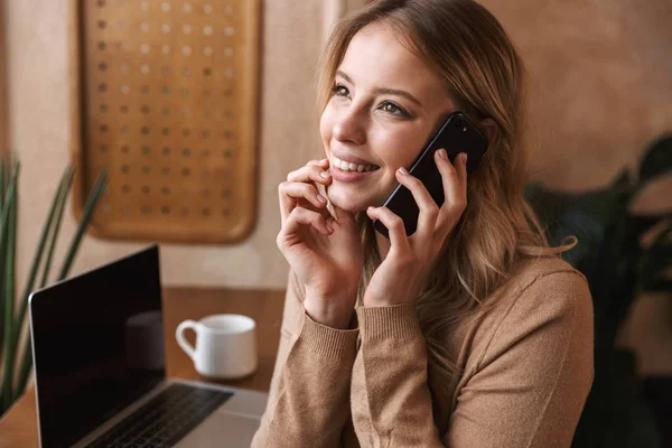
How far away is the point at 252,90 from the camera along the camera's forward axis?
6.89ft

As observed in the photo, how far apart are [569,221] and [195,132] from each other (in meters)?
1.18

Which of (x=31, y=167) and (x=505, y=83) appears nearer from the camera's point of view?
(x=505, y=83)

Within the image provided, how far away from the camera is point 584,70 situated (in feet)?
7.01

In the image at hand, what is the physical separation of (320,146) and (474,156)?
1.32 ft

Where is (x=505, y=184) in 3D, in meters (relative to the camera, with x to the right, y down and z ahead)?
(0.28, -0.06, 1.09)

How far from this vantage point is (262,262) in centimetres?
226

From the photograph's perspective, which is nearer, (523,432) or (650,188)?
(523,432)

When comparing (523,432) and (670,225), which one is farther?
(670,225)

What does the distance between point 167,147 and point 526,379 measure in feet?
5.19

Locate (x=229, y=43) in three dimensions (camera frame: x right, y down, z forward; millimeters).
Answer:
(-333, -564, 2086)

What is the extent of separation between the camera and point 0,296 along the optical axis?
4.95 ft

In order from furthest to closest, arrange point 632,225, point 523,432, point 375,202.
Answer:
point 632,225, point 375,202, point 523,432

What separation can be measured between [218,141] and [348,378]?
4.41 feet

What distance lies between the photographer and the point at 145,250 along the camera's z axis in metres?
1.20

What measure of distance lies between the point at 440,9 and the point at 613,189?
119 cm

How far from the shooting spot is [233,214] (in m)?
2.22

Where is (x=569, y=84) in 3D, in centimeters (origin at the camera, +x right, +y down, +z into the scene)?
(75, -45, 214)

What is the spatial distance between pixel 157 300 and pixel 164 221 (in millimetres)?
1015

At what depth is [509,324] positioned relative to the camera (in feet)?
2.97

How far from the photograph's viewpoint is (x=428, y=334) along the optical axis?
1019 millimetres

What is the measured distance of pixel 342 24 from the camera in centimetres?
106

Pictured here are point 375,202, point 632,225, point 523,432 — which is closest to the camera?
point 523,432
